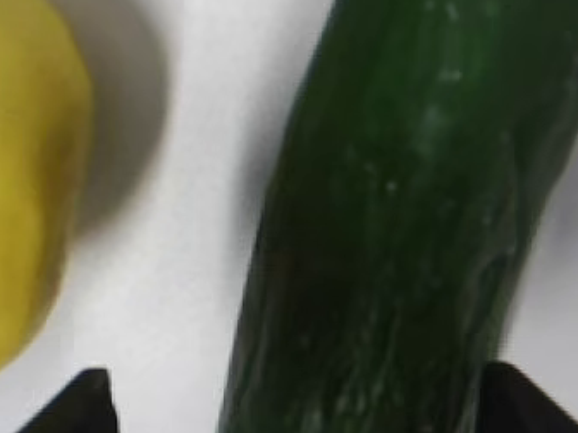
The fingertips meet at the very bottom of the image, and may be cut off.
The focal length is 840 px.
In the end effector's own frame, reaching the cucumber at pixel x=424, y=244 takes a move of 1.6 centimetres right, 3.1 centimetres up and 0.6 centimetres back.
